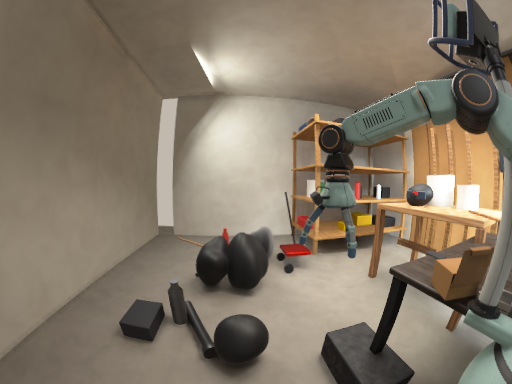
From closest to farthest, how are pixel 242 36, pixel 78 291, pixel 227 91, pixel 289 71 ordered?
pixel 78 291 → pixel 242 36 → pixel 289 71 → pixel 227 91

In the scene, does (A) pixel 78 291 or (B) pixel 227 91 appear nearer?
(A) pixel 78 291

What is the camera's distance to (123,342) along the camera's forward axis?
87.4cm

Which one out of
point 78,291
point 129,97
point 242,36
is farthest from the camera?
point 129,97

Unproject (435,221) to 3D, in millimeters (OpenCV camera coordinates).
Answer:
(2546, 418, 1966)

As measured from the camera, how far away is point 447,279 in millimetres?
378

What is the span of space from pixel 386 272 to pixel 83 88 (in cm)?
410.5

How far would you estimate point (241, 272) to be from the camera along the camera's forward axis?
5.706ft

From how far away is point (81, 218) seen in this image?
4.854 ft

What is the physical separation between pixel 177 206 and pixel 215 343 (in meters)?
3.347

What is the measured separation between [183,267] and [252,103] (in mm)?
3417

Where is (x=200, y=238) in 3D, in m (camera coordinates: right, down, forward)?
(-1.098, 0.920, 3.736)

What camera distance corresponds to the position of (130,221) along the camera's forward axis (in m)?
2.624

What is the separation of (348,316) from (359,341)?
590 mm

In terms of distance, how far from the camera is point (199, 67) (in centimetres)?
270.0

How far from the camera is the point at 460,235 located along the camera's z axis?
6.118 feet

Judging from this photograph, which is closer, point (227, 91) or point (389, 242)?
point (389, 242)

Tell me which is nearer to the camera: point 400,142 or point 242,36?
point 242,36

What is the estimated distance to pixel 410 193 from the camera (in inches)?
62.88

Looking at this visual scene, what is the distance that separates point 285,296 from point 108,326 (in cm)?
162.9

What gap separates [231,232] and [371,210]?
3475 mm

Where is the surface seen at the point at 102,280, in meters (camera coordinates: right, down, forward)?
(-1.751, 1.010, 1.618)

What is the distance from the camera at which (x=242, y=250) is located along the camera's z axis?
1.789 meters
